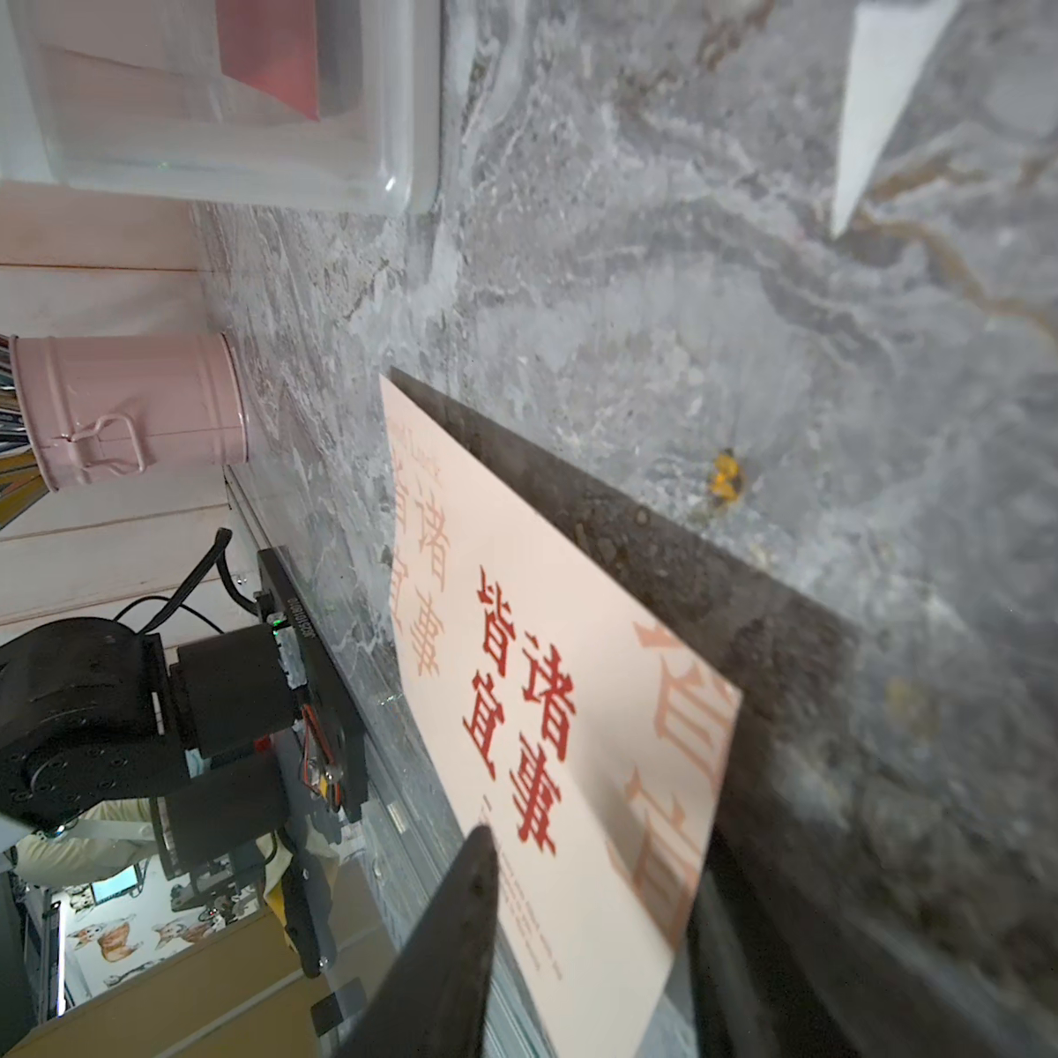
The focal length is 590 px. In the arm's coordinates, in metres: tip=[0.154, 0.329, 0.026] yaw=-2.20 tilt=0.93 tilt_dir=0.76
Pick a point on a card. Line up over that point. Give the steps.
Card: pixel (562, 696)
Going straight down, the gripper lands at: (615, 849)
Gap right in the picture ≈ -0.018 m
Gap up in the picture ≈ 0.016 m
Picture right, in the arm's axes = (cos(yaw), sin(yaw)) = (cos(-2.20), sin(-2.20)) = (-0.589, -0.808)
Picture up, in the arm's axes = (-sin(yaw), cos(yaw)) = (0.808, -0.589)
Move = gap right × picture right + gap up × picture up = -0.018 × (-0.589, -0.808) + 0.016 × (0.808, -0.589) = (0.024, 0.005) m
Goal = tip + move = (0.154, 0.329) + (0.024, 0.005) = (0.178, 0.334) m
Length of the move = √(0.024² + 0.005²) = 0.025 m
Already lined up (within 0.02 m)? 0.025 ≥ 0.02, so no
